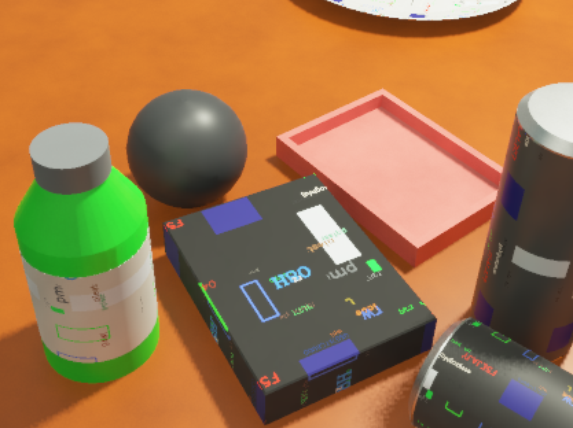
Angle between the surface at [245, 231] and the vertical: 90 deg
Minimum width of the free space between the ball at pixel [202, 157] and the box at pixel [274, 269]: 0.8 cm
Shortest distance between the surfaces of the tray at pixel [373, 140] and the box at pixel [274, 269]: 1.1 cm
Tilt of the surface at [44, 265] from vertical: 0 deg
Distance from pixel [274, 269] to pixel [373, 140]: 14.6 cm
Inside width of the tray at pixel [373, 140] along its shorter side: 8.0 cm
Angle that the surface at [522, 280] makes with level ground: 90 deg
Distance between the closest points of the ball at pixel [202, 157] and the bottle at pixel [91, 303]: 5.0 cm
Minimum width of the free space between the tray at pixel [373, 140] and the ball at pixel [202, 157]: 3.1 cm
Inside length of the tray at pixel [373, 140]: 11.2 cm
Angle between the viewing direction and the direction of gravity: 47 deg
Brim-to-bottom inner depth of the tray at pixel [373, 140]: 1.0 cm
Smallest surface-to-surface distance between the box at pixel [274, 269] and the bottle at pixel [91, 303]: 2.0 cm
